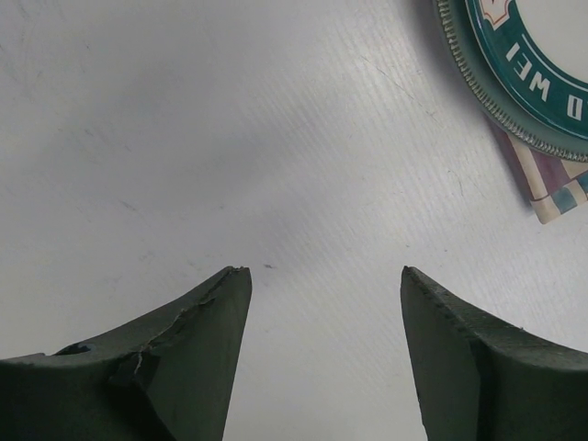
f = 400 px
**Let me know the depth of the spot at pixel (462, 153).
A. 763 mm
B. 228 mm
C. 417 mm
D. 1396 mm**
B. 228 mm

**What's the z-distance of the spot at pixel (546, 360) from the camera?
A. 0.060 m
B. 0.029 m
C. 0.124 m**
A. 0.060 m

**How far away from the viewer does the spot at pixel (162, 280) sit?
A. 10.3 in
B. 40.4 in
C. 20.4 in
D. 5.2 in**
A. 10.3 in

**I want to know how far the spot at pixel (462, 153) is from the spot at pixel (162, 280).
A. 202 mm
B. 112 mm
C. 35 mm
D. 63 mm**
A. 202 mm

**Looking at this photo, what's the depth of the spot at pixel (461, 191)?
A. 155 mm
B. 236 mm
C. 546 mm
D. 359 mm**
B. 236 mm

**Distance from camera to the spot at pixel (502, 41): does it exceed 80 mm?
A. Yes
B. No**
A. Yes

